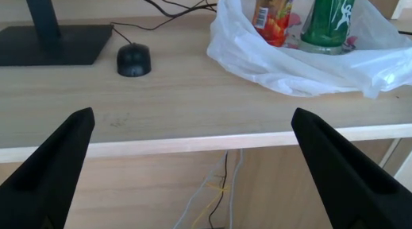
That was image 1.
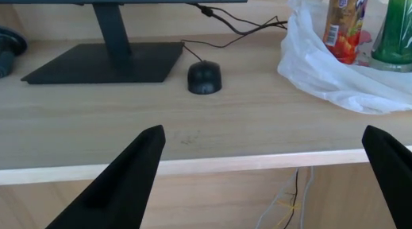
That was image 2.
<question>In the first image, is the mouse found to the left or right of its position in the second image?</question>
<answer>left</answer>
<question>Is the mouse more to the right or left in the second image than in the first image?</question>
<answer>right</answer>
